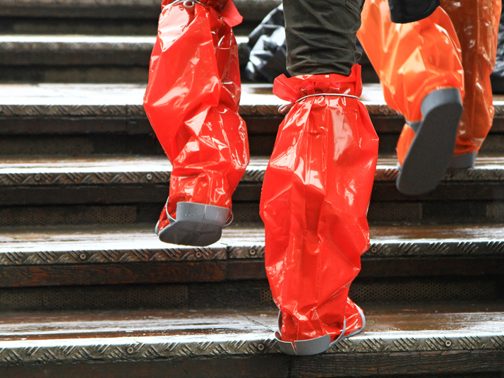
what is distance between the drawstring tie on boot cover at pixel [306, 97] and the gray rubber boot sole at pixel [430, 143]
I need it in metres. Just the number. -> 0.39
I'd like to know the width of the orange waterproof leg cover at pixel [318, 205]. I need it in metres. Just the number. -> 0.16
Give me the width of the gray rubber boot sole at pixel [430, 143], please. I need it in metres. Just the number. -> 0.10
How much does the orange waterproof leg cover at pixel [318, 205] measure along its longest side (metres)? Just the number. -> 0.43
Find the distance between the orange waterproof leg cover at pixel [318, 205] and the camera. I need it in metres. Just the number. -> 1.50
